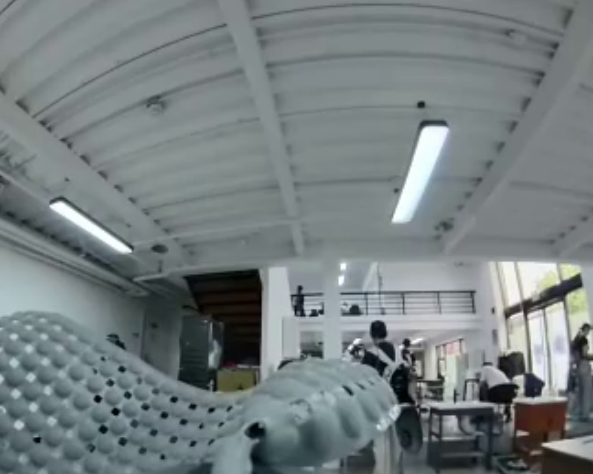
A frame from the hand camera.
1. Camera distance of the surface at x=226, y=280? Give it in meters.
About 4.086 m.
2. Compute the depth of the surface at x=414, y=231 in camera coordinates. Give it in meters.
The depth is 3.487 m.
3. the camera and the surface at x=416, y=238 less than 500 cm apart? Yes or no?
Yes
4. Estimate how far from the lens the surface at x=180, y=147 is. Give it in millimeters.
The depth is 2118 mm.
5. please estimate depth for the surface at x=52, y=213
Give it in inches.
The camera is 98.5 in from the surface at x=52, y=213.
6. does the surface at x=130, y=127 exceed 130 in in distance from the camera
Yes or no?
No
